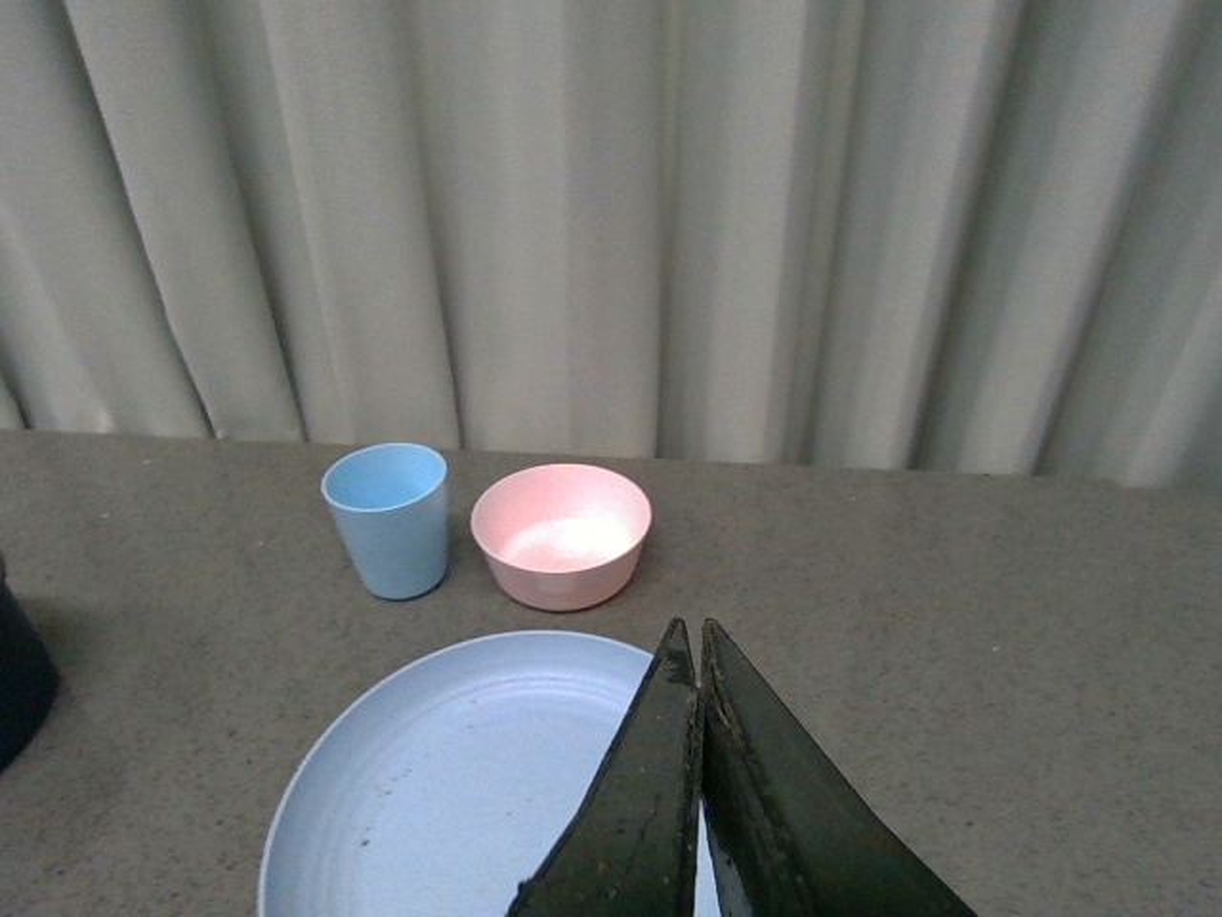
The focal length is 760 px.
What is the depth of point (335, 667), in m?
0.454
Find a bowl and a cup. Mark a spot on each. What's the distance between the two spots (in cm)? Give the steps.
Bowl: at (558, 530), depth ≈ 55.5 cm
Cup: at (384, 491), depth ≈ 51.4 cm
Difference across the image ≈ 11.8 cm
Depth difference = 55.5 - 51.4 = 4.1 cm
Straight-line distance = sqrt(difference across the image^2 + depth difference^2) = sqrt(11.8^2 + 4.1^2) = 12.5 cm
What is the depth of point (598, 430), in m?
0.644
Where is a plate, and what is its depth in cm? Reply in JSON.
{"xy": [440, 791], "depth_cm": 37.3}
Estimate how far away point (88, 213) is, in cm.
57.1
